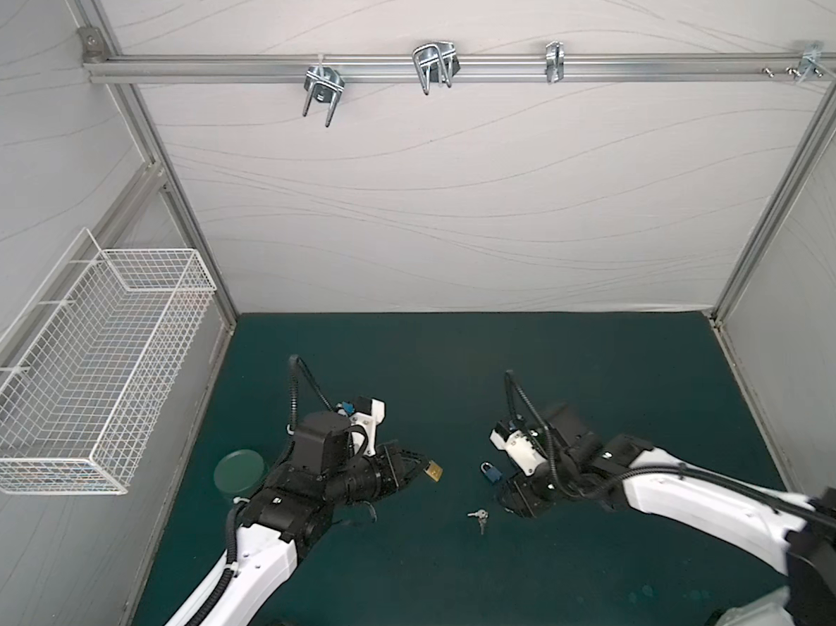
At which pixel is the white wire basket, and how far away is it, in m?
(72, 398), 0.698 m
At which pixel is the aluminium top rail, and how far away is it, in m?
(102, 69), 0.789 m
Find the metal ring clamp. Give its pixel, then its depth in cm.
(555, 69), 79.7 cm
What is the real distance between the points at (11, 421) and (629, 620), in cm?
89.6
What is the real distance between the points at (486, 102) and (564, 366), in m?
0.556
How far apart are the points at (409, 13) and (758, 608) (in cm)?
92.6
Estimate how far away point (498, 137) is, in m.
0.937
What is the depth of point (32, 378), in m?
0.646
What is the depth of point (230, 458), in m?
0.868
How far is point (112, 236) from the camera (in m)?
0.799
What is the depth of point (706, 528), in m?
0.535
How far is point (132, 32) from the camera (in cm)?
80.0
